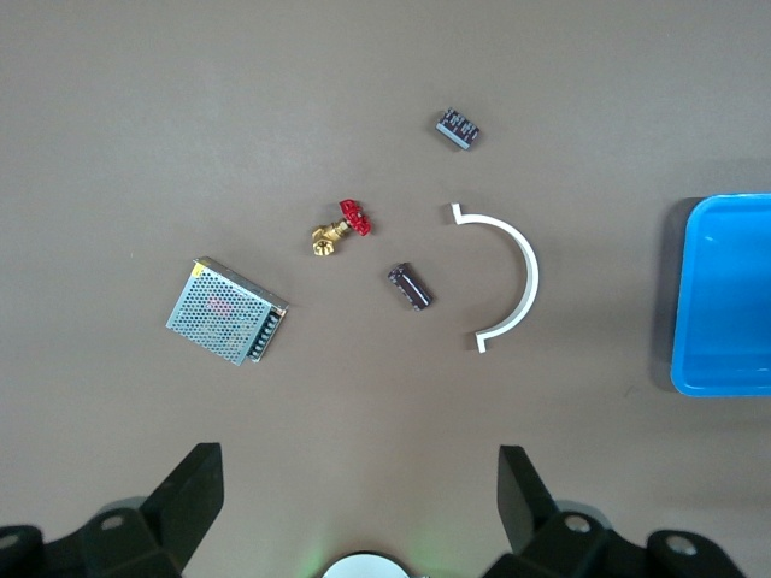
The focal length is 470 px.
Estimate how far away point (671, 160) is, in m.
0.581
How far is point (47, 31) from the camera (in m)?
0.566
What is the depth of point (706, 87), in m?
0.561
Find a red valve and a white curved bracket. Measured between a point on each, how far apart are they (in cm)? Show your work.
Red valve: at (357, 219), depth: about 56.4 cm
White curved bracket: at (531, 283), depth: about 59.9 cm
Offset across the image: about 23.4 cm
Depth offset = 59.9 - 56.4 = 3.5 cm
Straight-line distance = sqrt(offset across the image^2 + depth offset^2) = sqrt(23.4^2 + 3.5^2) = 23.7 cm
